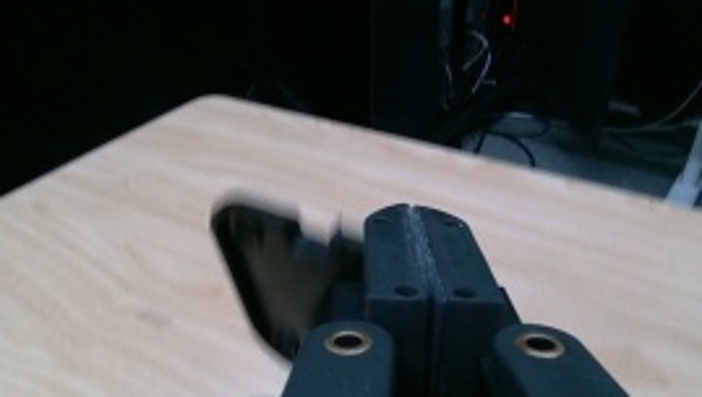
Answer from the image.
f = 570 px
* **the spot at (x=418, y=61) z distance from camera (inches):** 62.7
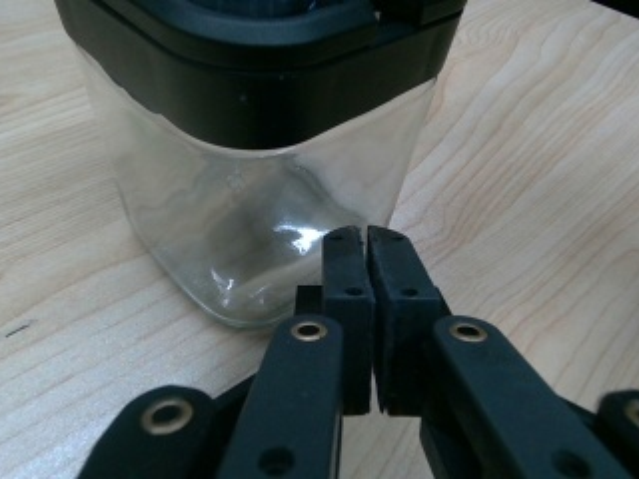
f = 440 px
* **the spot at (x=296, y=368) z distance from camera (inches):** 2.5
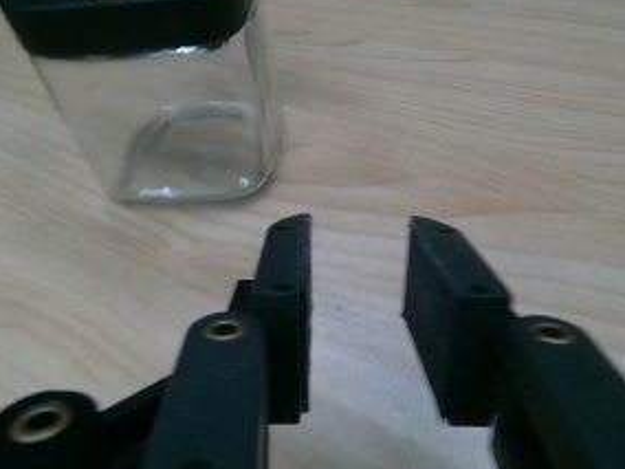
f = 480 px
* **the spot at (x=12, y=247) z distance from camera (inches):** 7.5
